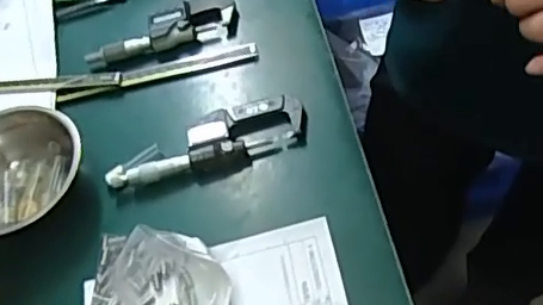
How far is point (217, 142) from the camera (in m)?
0.63
